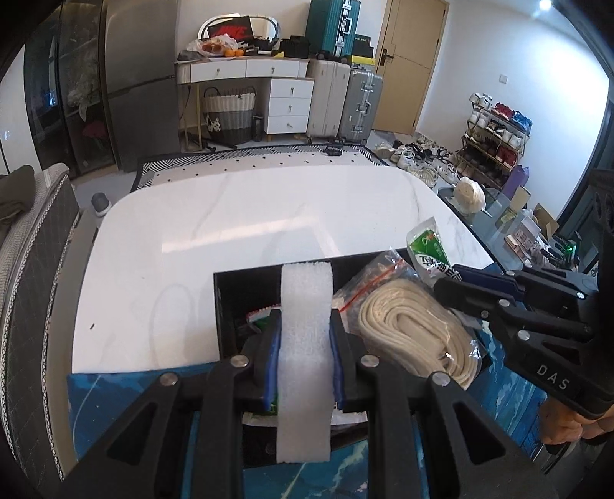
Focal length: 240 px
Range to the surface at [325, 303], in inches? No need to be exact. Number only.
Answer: 4
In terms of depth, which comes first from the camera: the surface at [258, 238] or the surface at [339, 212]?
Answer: surface at [258, 238]
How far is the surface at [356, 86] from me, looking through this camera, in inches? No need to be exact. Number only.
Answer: 59
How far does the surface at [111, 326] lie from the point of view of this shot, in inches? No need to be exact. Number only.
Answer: 6
